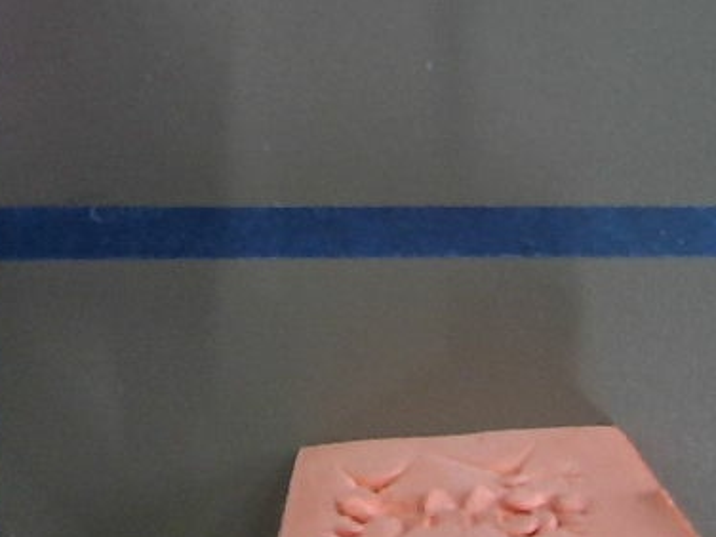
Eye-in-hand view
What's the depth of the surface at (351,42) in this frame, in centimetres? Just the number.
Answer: 15.8
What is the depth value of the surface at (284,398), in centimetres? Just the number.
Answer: 17.0
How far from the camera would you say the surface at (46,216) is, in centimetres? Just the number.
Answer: 16.4
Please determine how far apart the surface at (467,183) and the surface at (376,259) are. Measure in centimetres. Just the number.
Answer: 2.2
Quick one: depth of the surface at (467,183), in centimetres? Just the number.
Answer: 16.2
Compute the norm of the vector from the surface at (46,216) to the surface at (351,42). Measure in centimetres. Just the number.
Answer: 6.3
